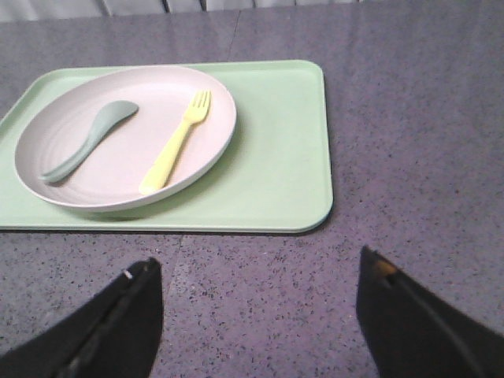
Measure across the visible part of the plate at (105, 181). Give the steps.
Actual size ≈ 21.9 cm
Edge pixels: (16, 169), (235, 109)
Size in pixels = √((235 - 16)² + (169 - 109)²) = 227 px
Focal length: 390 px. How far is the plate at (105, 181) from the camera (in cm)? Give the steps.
Depth = focal length · actual size / size in pixels = 390 · 21.9 / 227 = 37.6 cm
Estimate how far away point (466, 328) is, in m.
0.074
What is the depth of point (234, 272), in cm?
30.5
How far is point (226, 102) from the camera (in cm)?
42.5
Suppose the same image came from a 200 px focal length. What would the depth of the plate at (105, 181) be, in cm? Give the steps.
Depth = focal length · actual size / size in pixels = 200 · 21.9 / 227 = 19.3 cm
